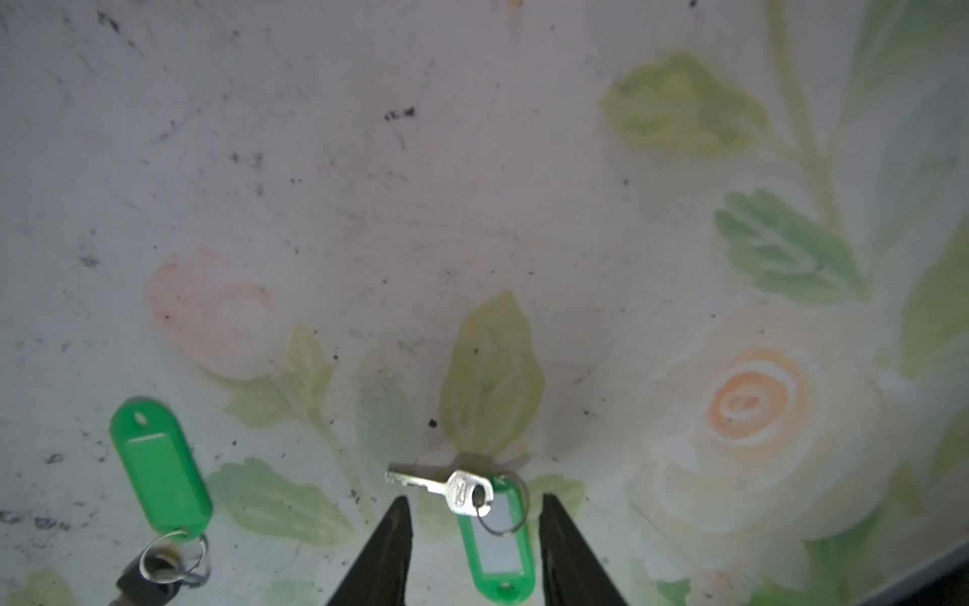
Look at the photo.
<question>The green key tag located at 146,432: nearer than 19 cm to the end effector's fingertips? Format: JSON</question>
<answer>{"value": true}</answer>
